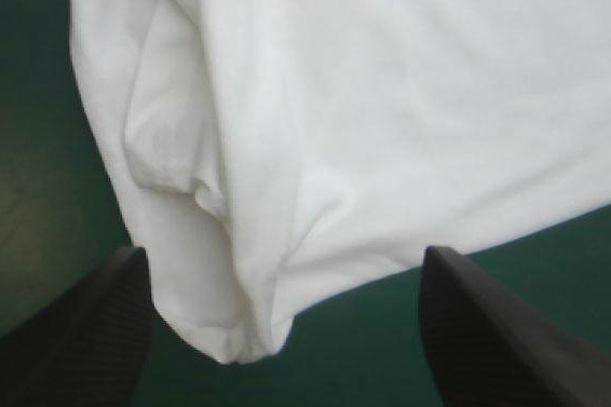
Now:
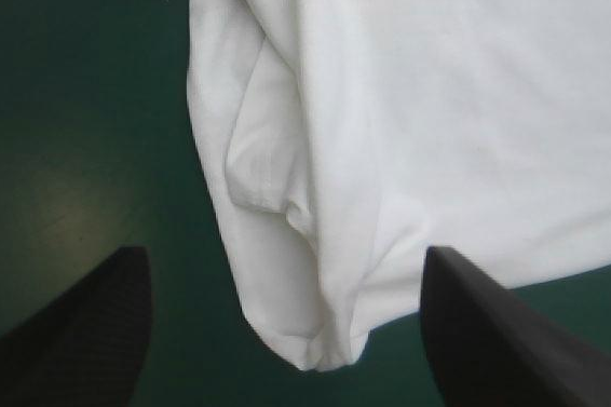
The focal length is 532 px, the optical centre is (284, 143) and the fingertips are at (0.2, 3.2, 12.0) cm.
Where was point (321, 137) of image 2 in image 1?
[229, 105]
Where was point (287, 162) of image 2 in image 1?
[194, 135]
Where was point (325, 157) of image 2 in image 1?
[235, 128]
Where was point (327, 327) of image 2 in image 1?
[246, 316]
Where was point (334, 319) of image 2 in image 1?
[252, 307]
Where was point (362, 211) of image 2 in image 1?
[279, 187]
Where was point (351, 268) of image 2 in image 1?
[269, 250]
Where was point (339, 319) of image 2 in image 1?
[258, 307]
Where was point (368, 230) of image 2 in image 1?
[287, 208]
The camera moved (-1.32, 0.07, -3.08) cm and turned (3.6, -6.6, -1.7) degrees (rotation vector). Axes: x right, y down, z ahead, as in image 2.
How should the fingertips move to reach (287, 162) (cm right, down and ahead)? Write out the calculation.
In image 1: (194, 135)
Lens distortion: small
Without the rotation = (194, 135) rotated by (-3.6, 6.6, 1.7) degrees = (256, 167)
Parallax in x = 256 − 287 = -31 px
Pixels from centre = 256 − 284 = -28 px
Depth = (focal length × move right − pixels from centre × move ahead) / parallax = (532 × (-1.32) − (-28) × (-3.08)) / (-31) = (-702.24 − 86.24) / (-31) = -788.48 / (-31) = 25.4 cm
Right of the camera = (x − centre x) × depth / focal length = (287 − 284) × 25.4 / 532 = 0.1 cm
Down from the camera = (y − centre y) × depth / focal length = (162 − 143) × 25.4 / 532 = 0.9 cm
Offset = (right, down, depth) − fingertips = (0.1, 0.9, 25.4) − (0.2, 3.2, 12.0) = (-0.1, -2.3, 13.4) cm
Between the fingers? no
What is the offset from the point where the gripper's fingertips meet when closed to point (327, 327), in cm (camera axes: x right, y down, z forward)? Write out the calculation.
In image 1: (246, 316)
Lens distortion: small
Without the rotation = (246, 316) rotated by (-3.6, 6.6, 1.7) degrees = (301, 353)
Parallax in x = 301 − 327 = -26 px
Pixels from centre = 301 − 284 = 17 px
Depth = (focal length × move right − pixels from centre × move ahead) / parallax = (532 × (-1.32) − 17 × (-3.08)) / (-26) = (-702.24 − (-52.36)) / (-26) = -649.88 / (-26) = 25.0 cm
Right of the camera = (x − centre x) × depth / focal length = (327 − 284) × 25.0 / 532 = 2.0 cm
Down from the camera = (y − centre y) × depth / focal length = (327 − 143) × 25.0 / 532 = 8.6 cm
Offset = (right, down, depth) − fingertips = (2.0, 8.6, 25.0) − (0.2, 3.2, 12.0) = (1.8, 5.4, 13.0) cm
Between the fingers? no
